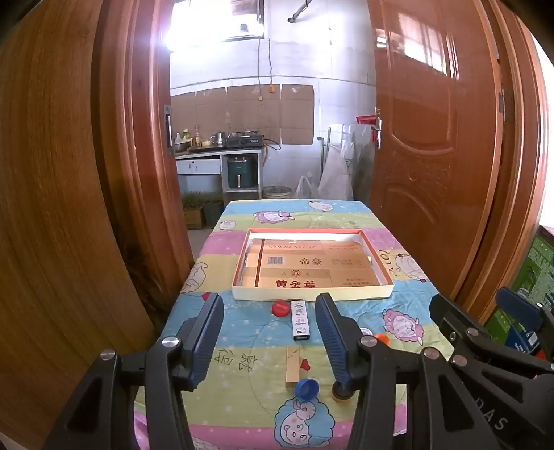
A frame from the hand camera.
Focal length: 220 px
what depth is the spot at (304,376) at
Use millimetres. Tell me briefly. Depth: 246 mm.
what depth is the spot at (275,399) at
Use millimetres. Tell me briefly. Depth: 215 mm.
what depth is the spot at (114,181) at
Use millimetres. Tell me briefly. Depth: 270 mm.
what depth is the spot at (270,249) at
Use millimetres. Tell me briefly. Depth: 535 mm.
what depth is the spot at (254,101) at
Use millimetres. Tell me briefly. Depth: 2048 mm.
